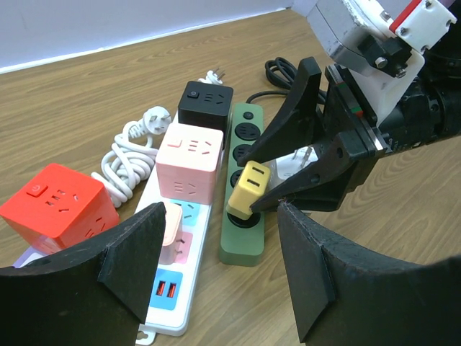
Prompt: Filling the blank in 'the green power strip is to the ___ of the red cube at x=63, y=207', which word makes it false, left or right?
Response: left

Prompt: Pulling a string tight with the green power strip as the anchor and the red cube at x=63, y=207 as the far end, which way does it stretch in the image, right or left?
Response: left

